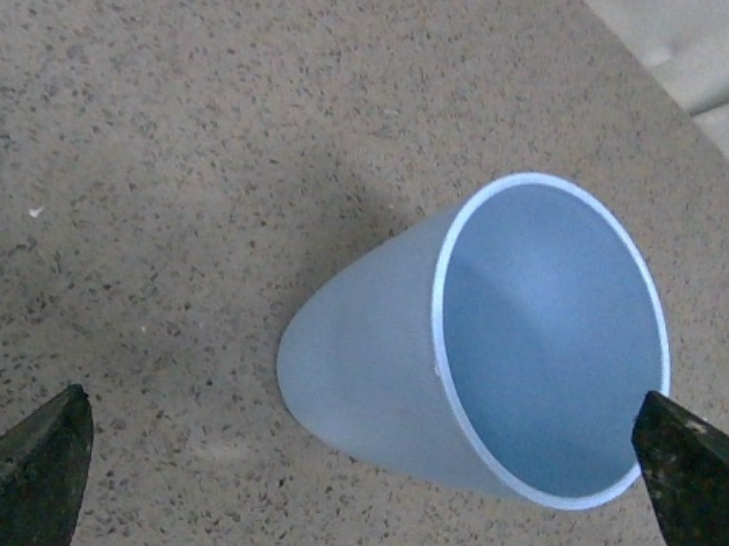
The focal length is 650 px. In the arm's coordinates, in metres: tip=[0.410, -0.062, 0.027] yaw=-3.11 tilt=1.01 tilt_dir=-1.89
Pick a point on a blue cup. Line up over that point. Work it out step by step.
Blue cup: pixel (540, 381)
Going straight down, the gripper lands at: (133, 485)
Gap right in the picture ≈ 0.096 m
Gap up in the picture ≈ 0.029 m
Picture right, in the arm's axes = (cos(yaw), sin(yaw)) = (cos(-3.11), sin(-3.11)) = (-1.000, -0.032)
Picture up, in the arm's axes = (-sin(yaw), cos(yaw)) = (0.032, -1.000)
Move = gap right · picture right + gap up · picture up = 0.096 · (-1.000, -0.032) + 0.029 · (0.032, -1.000) = (-0.095, -0.032) m
Goal = tip + move = (0.410, -0.062) + (-0.095, -0.032) = (0.315, -0.094) m
Length of the move = √((-0.095)² + (-0.032)²) = 0.100 m
Lined up before moving (within 0.02 m)? 0.100 ≥ 0.02, so no
